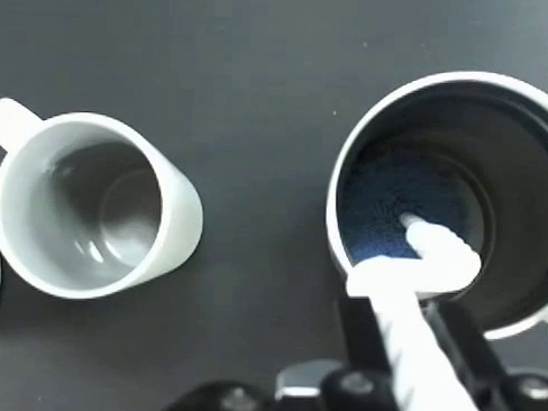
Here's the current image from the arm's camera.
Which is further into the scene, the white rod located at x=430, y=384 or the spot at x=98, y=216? The spot at x=98, y=216.
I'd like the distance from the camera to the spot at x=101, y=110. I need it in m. 0.513 m.
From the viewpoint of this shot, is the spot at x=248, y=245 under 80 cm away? Yes.
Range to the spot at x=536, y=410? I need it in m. 0.121 m.
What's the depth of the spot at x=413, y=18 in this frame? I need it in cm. 49.8 cm.
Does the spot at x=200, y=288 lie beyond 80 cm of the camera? No.
